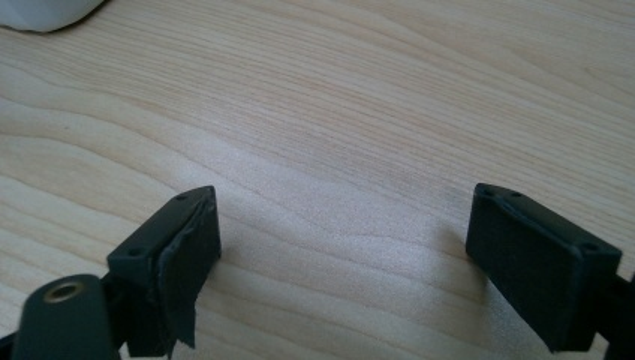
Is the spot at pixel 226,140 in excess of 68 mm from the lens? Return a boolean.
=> true
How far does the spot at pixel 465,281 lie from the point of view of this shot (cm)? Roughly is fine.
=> 10 cm
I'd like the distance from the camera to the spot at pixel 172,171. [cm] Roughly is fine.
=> 12 cm
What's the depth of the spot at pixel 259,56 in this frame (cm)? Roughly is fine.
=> 14 cm
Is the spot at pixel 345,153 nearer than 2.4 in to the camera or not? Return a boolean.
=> false
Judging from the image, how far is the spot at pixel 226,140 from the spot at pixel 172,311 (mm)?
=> 73 mm
